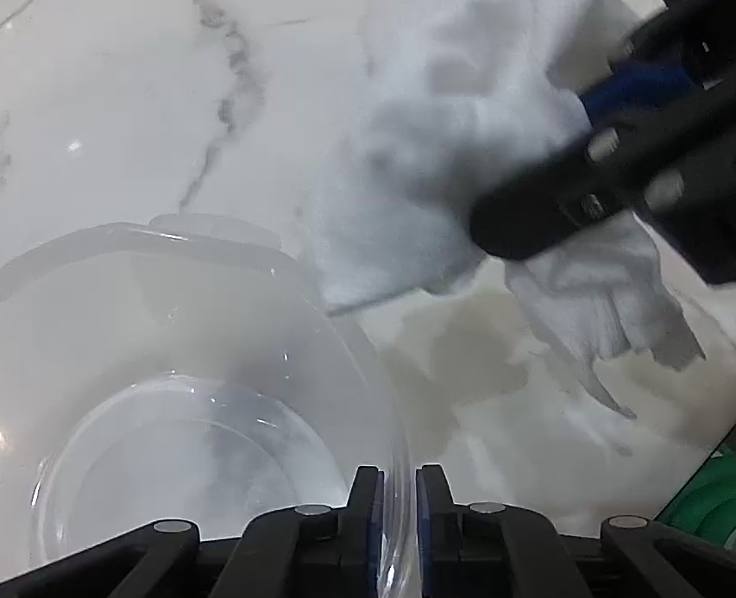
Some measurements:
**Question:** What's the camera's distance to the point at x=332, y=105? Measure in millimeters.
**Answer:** 346 millimeters

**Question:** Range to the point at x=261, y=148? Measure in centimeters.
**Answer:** 32.9 centimeters

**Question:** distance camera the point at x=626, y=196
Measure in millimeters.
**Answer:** 114 millimeters

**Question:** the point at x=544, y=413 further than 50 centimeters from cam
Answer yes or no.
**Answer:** no

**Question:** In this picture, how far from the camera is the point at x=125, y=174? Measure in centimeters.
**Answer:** 32.3 centimeters

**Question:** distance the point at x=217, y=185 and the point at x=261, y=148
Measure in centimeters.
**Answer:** 3.2 centimeters

